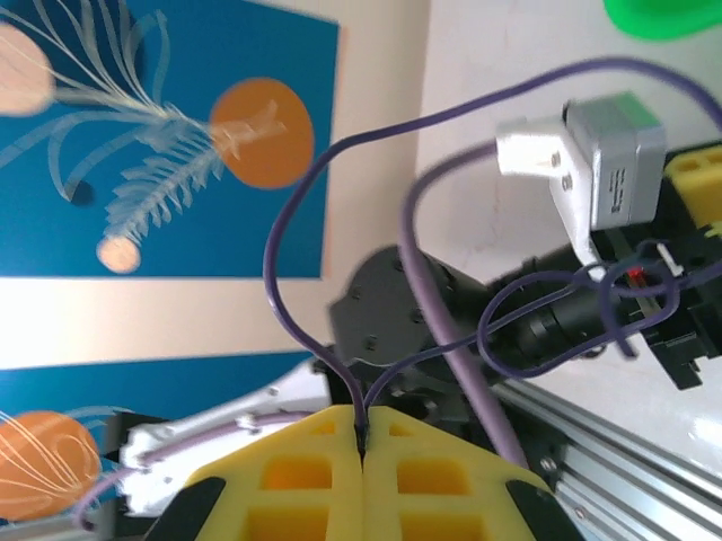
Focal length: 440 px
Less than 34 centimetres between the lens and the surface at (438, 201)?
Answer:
Nope
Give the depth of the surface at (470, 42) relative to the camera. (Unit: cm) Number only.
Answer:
60.2
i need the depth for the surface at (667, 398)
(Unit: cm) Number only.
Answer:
36.8
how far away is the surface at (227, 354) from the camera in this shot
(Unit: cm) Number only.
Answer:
70.1
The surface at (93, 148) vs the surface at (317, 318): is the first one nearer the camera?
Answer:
Yep
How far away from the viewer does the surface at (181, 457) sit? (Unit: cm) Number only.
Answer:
31.0
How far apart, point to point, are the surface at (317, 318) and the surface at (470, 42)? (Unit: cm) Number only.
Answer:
47.8
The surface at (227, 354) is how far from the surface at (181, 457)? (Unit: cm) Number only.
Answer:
40.0
